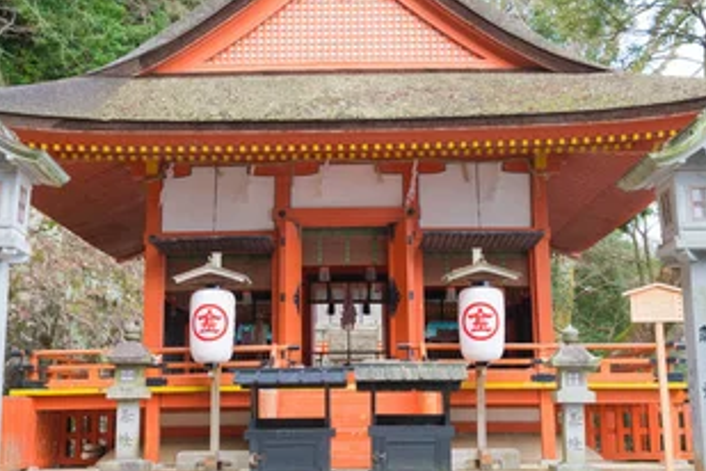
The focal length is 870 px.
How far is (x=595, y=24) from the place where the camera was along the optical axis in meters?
17.4

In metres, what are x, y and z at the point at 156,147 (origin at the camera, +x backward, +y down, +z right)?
(-10.44, -1.06, -2.37)

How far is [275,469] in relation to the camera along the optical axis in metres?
8.44

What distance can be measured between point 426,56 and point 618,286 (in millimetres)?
16165

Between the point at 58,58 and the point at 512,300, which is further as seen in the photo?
the point at 58,58

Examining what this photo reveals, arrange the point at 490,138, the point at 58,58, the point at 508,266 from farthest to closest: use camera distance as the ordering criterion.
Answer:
the point at 58,58 > the point at 508,266 > the point at 490,138

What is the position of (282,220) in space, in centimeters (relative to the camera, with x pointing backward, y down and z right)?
(-1182, -21, -96)

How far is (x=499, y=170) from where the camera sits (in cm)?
1211

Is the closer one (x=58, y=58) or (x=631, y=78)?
(x=631, y=78)

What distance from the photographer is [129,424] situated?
10.00 metres

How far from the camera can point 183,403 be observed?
1082 cm

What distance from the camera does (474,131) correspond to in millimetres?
10359

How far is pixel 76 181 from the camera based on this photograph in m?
12.2

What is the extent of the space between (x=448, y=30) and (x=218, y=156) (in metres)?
4.44

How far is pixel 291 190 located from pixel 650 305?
549 cm

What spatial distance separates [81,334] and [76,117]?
1156cm

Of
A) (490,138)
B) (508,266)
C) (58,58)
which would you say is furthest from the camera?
(58,58)

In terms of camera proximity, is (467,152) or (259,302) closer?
(467,152)

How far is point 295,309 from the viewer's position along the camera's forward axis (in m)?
11.5

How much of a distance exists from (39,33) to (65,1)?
41.8 inches

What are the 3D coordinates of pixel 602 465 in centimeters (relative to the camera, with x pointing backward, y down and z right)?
(-986, 258, 280)

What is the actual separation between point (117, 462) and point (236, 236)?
11.4 feet

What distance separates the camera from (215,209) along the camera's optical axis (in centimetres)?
1207
